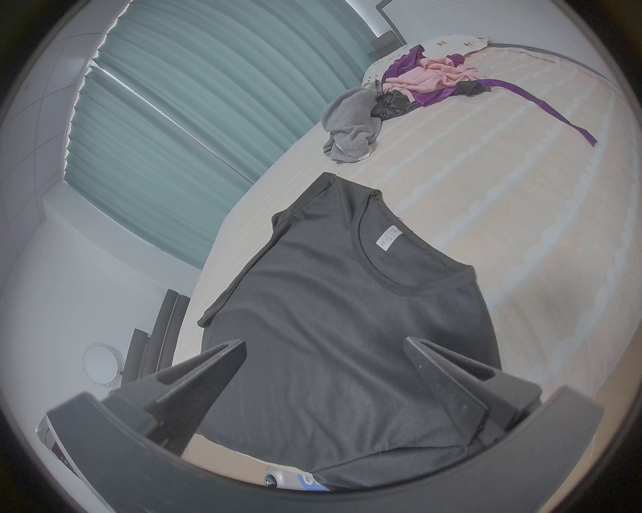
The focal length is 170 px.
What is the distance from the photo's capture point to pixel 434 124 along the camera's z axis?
0.247m

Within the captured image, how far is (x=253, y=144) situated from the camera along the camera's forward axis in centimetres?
130.0

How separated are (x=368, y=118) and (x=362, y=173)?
199 millimetres

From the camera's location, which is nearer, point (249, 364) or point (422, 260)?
point (422, 260)

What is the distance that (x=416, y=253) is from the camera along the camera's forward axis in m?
0.172

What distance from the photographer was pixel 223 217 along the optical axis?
5.841 ft

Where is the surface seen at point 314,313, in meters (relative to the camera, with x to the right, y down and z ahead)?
(-0.008, 0.075, 0.221)

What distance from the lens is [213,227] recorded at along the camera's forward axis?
6.062 ft

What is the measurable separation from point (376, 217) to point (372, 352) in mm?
172

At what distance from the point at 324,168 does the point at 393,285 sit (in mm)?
402

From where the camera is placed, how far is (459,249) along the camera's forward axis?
14.3 centimetres

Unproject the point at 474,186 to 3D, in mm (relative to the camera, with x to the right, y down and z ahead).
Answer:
(182, -83, 154)

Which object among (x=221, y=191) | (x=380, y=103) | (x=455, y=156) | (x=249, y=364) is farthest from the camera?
(x=221, y=191)

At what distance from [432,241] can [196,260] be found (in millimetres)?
2745

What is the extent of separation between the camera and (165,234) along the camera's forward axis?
1.755m

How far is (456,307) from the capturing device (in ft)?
0.393

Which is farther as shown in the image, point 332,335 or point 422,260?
point 332,335

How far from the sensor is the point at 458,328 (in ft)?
0.364

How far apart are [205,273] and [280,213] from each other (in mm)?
730

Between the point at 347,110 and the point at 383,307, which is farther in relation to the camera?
the point at 347,110

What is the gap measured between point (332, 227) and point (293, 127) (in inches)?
57.43

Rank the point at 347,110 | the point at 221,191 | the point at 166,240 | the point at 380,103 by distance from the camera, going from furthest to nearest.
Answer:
1. the point at 166,240
2. the point at 221,191
3. the point at 380,103
4. the point at 347,110

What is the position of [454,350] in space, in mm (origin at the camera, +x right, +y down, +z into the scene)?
(105, 74, 105)
